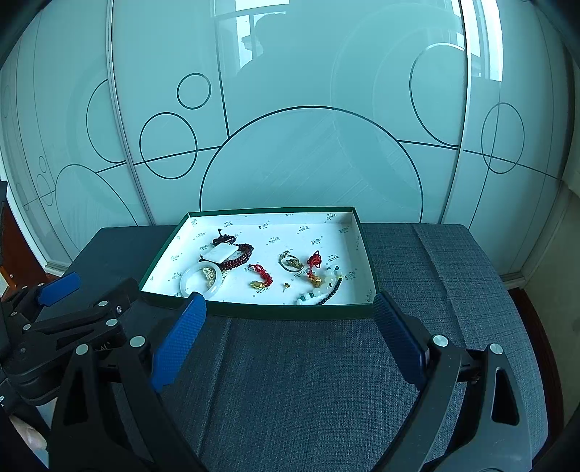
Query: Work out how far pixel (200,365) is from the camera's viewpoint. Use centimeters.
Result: 21.7 cm.
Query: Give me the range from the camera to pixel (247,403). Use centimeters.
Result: Roughly 18.4 cm.
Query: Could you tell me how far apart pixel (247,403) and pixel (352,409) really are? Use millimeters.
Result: Best guess: 109 mm.
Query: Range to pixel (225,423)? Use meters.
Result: That's 0.162 m.
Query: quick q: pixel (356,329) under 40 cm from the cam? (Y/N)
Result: Y
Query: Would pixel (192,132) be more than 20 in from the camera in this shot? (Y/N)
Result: N
